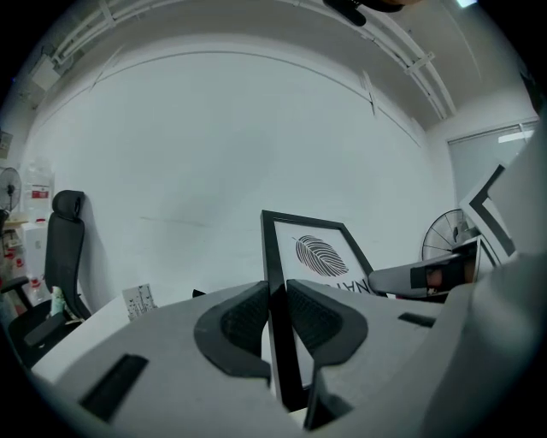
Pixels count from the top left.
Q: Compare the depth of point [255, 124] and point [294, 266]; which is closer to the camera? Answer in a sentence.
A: Of point [294, 266] and point [255, 124], the one nearer the lens is point [294, 266].
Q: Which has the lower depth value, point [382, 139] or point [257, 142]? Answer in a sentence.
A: Depth-wise, of point [382, 139] and point [257, 142], the nearer is point [257, 142].
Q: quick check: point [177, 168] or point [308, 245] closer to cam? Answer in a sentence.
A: The nearer to the camera, of point [177, 168] and point [308, 245], is point [308, 245].
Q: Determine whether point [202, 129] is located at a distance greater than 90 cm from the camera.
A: No.
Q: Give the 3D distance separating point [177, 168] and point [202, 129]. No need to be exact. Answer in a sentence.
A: Point [177, 168] and point [202, 129] sit about 21 cm from each other.
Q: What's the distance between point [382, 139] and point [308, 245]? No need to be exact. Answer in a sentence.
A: Point [382, 139] and point [308, 245] are 113 cm apart.
